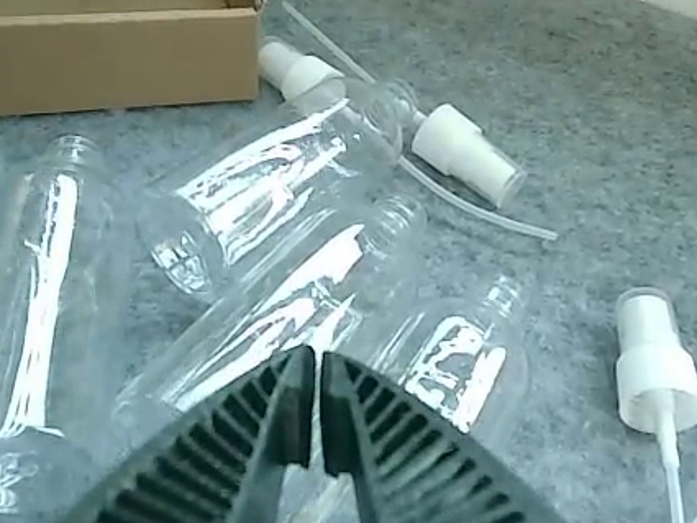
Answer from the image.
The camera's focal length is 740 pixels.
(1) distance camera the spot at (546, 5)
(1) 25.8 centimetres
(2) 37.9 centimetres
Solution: 2
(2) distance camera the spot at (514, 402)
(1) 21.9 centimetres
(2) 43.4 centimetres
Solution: 1
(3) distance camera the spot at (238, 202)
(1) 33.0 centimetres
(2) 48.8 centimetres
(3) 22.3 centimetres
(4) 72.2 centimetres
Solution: 3
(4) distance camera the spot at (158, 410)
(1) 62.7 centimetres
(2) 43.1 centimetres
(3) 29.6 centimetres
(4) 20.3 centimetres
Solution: 4
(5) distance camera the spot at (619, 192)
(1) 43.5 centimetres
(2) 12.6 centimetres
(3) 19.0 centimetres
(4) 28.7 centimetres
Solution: 4
